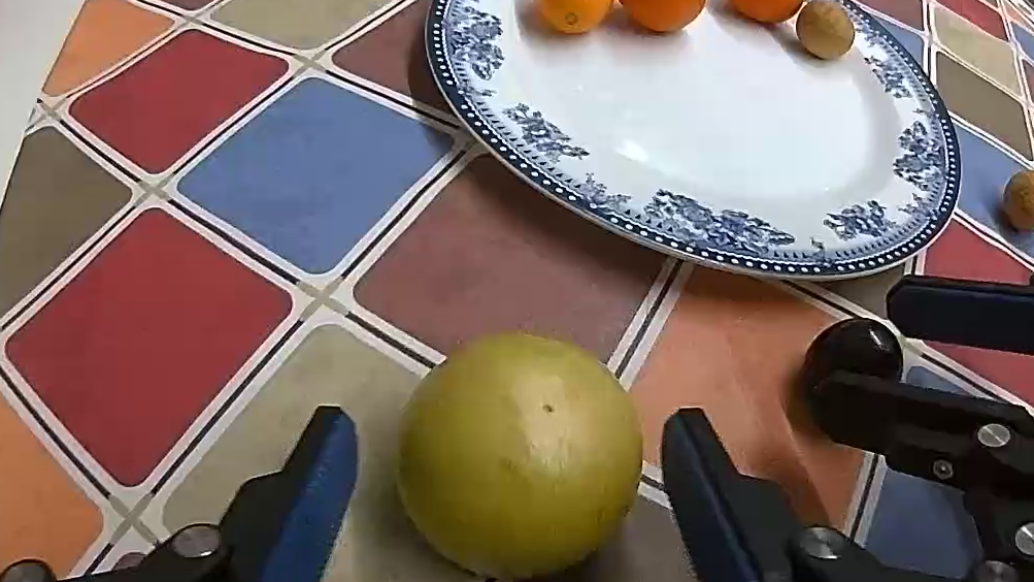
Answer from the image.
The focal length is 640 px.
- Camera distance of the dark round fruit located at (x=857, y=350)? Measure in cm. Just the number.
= 14.1
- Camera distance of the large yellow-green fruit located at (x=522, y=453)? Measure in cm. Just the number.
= 10.0
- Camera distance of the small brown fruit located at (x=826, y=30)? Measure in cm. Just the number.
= 23.7
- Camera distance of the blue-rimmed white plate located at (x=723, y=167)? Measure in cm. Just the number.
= 19.9
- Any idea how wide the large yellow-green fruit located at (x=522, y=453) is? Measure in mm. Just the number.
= 45
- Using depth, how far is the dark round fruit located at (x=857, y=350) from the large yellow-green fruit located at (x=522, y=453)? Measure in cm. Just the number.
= 9.4
